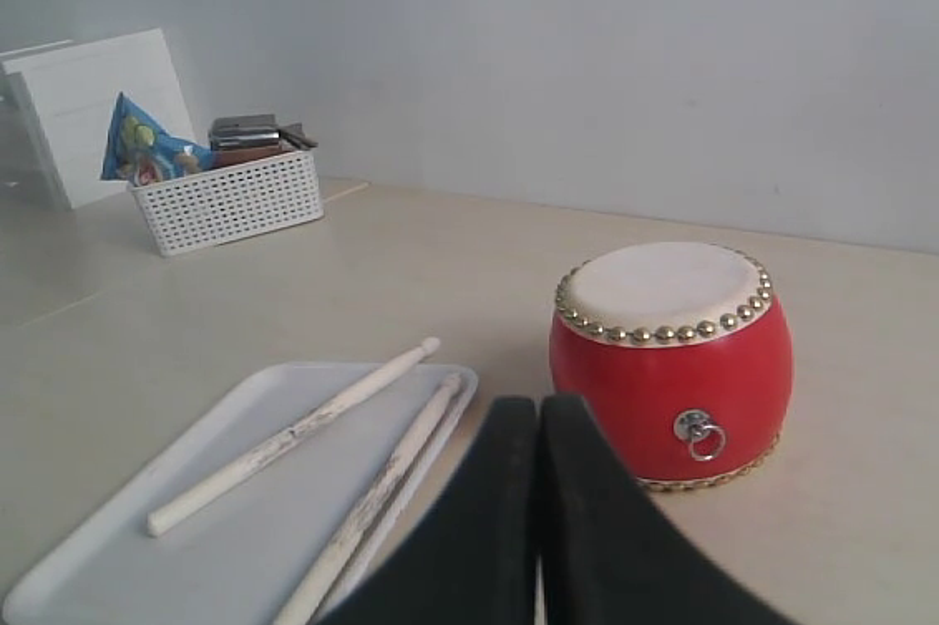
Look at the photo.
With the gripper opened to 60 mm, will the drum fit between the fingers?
No
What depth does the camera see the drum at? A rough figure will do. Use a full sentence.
Seen from the camera, the drum lies at a depth of 411 mm.
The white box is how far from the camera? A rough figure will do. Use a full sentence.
The z-distance from the camera to the white box is 1320 mm.
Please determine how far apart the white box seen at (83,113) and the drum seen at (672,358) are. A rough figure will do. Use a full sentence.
The distance from the white box to the drum is 1226 mm.
